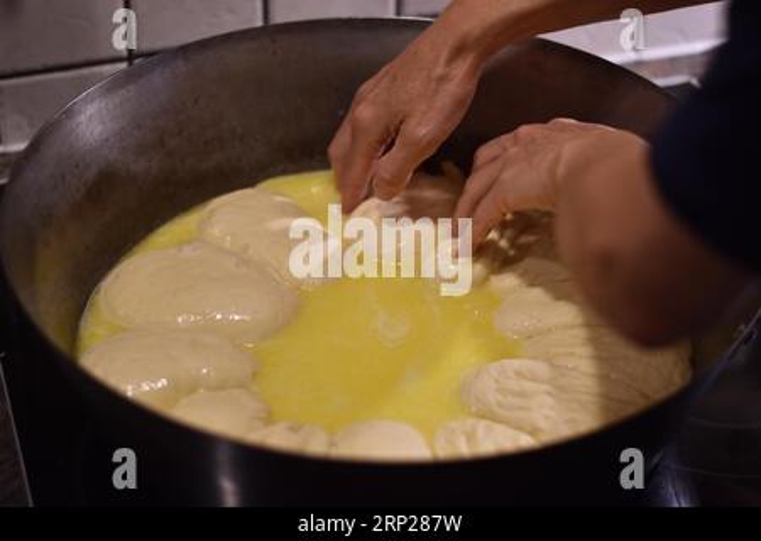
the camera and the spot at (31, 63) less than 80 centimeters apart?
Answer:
no
